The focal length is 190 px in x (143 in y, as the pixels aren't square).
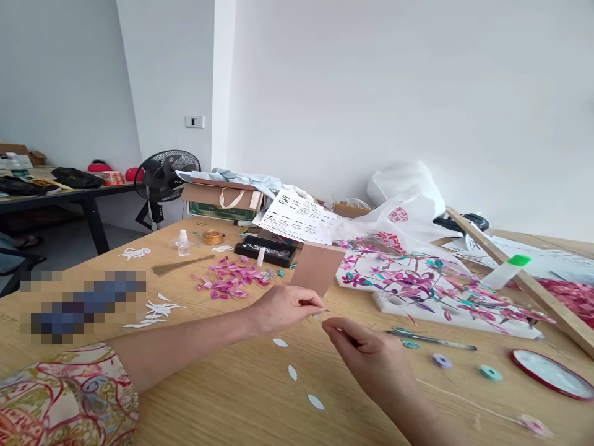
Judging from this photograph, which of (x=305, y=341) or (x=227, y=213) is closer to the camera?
(x=305, y=341)

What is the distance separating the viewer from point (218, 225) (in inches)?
27.51

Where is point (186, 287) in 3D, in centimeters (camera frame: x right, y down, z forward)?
(-22.9, 18.2, 36.6)

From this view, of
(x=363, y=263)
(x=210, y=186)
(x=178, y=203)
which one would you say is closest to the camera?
(x=363, y=263)

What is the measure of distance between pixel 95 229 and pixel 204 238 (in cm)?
102.9

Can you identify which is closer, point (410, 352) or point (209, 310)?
point (209, 310)

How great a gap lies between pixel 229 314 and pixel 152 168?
1035 millimetres

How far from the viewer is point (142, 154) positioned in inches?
41.48

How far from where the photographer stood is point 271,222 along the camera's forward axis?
64.5 centimetres

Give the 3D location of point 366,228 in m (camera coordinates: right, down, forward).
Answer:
(0.216, 0.025, 0.723)

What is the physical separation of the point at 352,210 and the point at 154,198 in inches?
43.07

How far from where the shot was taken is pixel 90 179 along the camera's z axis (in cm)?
86.6

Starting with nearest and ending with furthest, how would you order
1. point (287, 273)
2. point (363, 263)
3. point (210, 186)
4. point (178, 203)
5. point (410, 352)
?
point (410, 352) < point (287, 273) < point (363, 263) < point (210, 186) < point (178, 203)

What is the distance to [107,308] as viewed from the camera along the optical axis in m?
0.279

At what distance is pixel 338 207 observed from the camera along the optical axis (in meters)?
0.903

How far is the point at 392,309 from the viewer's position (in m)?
0.448

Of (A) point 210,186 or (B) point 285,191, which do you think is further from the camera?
(B) point 285,191

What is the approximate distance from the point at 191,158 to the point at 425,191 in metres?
1.172

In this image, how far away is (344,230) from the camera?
672 mm

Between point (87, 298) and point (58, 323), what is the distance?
52 millimetres

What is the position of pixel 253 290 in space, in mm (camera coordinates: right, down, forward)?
(-93, 190, 406)

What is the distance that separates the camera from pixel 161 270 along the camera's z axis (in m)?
0.391

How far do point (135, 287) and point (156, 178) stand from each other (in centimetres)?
84.2
